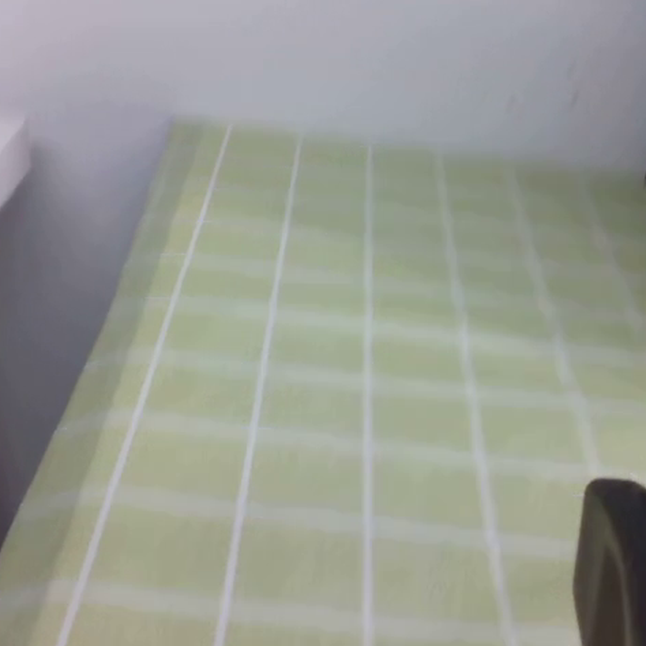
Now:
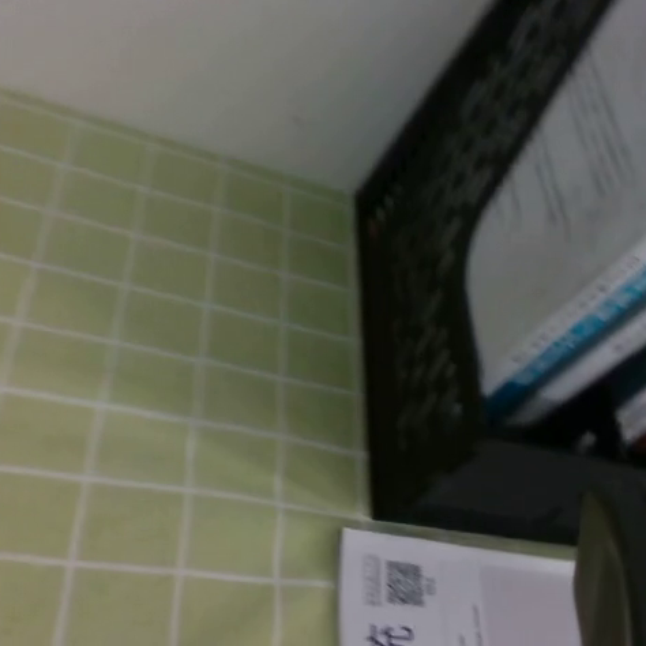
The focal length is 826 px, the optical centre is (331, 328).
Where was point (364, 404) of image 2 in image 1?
out of view
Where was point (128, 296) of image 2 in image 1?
[458, 260]
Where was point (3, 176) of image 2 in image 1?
[323, 188]
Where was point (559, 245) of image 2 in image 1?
out of view
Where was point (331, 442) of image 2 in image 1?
out of view
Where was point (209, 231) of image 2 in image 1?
[515, 212]
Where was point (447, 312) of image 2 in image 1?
out of view
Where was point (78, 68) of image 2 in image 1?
[371, 98]
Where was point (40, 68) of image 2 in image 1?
[338, 106]
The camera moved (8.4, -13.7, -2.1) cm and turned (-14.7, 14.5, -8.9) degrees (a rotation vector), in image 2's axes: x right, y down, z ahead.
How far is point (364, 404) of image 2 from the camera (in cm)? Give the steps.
Match in image 1: out of view, so can't triangulate
Estimated depth ≈ 49.8 cm
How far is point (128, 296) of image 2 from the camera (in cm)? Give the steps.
Match in image 1: (458, 260)
Lens distortion: small
Corrected for the turn = (458, 260) rotated by (14.7, -14.5, 8.9) degrees = (275, 44)
Shift in y = 44 − 296 = -252 px
Pixels from centre = 44 − 328 = -284 px
Depth = (focal length × move down − pixels from centre × move ahead) / shift = (826 × (-13.7) − (-284) × (-2.1)) / (-252) = (-11316.2 − 596.4) / (-252) = -11912.6 / (-252) = 47.3 cm
